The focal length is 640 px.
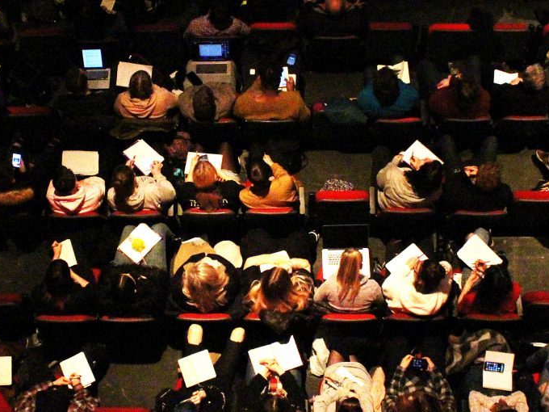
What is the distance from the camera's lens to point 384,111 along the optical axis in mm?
5491

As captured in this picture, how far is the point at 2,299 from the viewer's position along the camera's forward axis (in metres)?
4.60

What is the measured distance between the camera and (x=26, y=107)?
558 centimetres

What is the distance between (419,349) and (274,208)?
1.51m

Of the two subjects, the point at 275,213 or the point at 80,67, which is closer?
the point at 275,213

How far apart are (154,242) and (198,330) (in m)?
0.88

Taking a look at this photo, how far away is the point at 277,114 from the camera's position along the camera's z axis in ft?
17.9

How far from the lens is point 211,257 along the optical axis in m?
4.82

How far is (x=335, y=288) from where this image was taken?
15.2 ft

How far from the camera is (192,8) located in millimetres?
6987

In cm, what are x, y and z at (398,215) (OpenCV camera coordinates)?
(95, 7, 498)

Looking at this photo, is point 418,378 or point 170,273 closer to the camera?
point 418,378

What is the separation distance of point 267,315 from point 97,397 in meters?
1.63

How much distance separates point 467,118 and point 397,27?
3.65ft

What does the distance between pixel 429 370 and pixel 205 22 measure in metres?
3.67

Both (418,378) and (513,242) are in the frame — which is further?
(513,242)

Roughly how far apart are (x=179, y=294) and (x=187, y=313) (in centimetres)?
15

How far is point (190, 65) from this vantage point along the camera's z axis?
6106mm

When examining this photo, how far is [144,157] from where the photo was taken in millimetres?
5598

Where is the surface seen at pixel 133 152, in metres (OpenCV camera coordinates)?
(-1.23, -0.47, 5.61)

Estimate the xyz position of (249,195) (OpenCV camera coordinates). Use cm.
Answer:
(-19, -9, 503)
